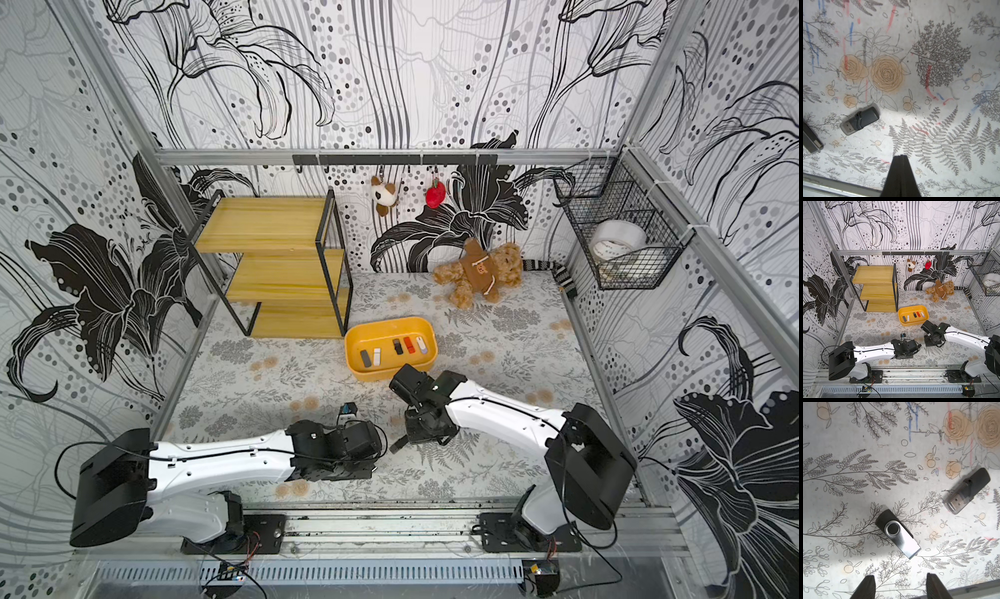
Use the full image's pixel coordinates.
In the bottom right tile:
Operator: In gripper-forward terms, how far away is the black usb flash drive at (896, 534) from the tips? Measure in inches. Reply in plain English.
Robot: Along where the gripper points, the separation between its tips and the black usb flash drive at (896, 534) is 1.6 inches.
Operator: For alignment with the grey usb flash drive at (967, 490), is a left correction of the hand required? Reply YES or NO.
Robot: NO
